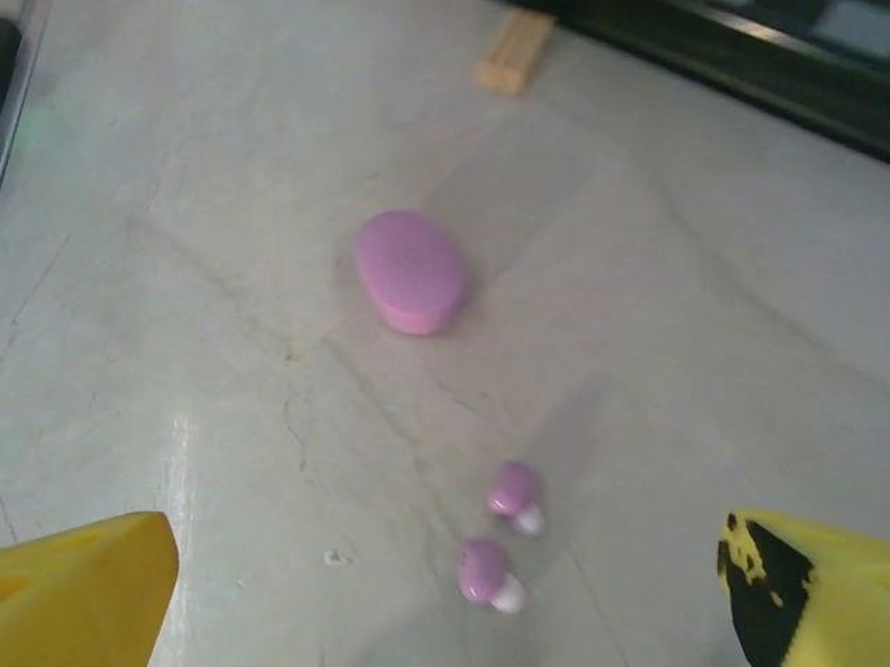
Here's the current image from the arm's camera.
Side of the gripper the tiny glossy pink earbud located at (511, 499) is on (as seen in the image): right
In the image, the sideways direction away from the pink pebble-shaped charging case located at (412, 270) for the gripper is right.
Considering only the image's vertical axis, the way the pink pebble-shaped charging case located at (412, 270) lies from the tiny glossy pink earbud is up.
